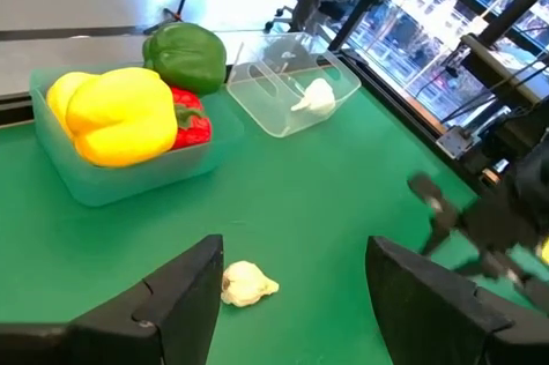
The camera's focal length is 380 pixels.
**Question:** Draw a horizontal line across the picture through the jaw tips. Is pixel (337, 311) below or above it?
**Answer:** below

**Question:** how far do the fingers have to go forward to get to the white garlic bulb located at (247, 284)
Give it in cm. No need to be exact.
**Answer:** 19

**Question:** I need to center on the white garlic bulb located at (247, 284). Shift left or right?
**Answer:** left

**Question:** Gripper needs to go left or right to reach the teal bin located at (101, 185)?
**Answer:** left

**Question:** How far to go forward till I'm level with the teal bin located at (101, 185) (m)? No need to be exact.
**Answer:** 0.21

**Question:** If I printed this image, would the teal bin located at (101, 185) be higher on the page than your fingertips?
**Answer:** yes

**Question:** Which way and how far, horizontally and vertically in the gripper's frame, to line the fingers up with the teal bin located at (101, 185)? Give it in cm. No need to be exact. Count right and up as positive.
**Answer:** -14, -5

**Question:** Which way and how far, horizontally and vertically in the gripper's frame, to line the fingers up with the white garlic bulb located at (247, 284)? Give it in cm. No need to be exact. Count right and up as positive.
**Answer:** -1, -14

